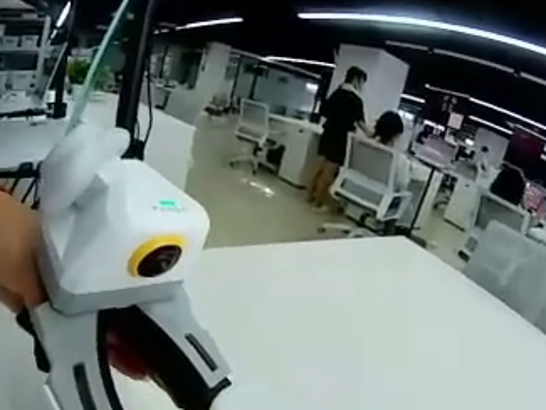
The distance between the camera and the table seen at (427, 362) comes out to 0.43 m.
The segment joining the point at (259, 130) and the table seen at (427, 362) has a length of 4.36 m.
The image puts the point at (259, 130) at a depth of 4.61 m.
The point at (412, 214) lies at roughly 3.50 m from the camera.
